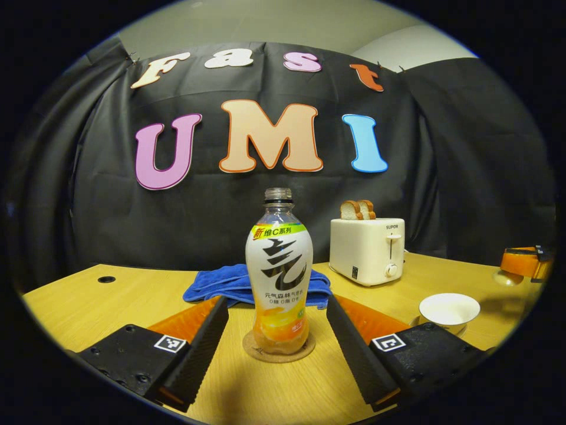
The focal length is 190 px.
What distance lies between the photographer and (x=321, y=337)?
0.20 meters

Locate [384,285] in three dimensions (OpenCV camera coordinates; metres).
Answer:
(0.259, 0.207, 0.395)

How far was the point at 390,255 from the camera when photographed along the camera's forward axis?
15.83 inches

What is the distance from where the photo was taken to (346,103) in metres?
0.80

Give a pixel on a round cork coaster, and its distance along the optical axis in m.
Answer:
(251, 347), 0.178 m

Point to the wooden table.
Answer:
(95,301)

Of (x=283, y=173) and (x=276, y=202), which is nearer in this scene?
(x=276, y=202)

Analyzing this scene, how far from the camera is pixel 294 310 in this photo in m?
0.16

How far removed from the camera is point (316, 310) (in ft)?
0.96

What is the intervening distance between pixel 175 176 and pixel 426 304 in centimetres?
81.4

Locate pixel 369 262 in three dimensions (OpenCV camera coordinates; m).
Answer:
(0.209, 0.136, 0.405)

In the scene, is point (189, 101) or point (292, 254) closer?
point (292, 254)

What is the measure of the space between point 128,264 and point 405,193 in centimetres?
132.1

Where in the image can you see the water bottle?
(278, 277)

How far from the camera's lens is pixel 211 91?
0.68 m

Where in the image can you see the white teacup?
[449, 310]

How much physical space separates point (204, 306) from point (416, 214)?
3.269 ft

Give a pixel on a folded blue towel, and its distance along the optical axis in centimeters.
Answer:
(222, 283), 34.2 centimeters

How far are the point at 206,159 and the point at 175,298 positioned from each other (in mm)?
561

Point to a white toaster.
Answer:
(368, 251)

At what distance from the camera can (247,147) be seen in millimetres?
680

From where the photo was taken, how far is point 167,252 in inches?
24.35

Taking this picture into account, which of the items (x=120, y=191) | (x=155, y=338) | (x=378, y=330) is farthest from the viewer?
(x=120, y=191)
